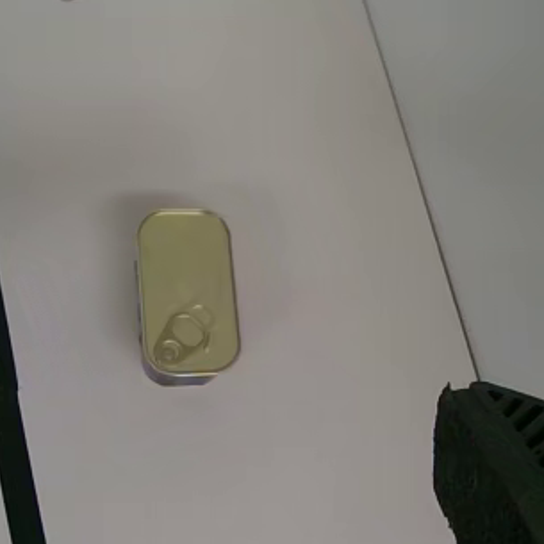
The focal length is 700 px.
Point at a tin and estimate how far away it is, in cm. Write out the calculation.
Location: (188, 289)
Edges: (182, 210), (192, 384)
Span in pixels = sqrt((192 - 182)**2 + (384 - 210)**2) = 174 px
Actual span ~ 10.4 cm
Depth = focal length * actual span / span in pixels = 700 * 10.4 / 174 = 41.8 cm
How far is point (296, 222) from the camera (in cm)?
48.6
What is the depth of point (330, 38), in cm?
52.9
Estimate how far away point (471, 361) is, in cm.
49.2
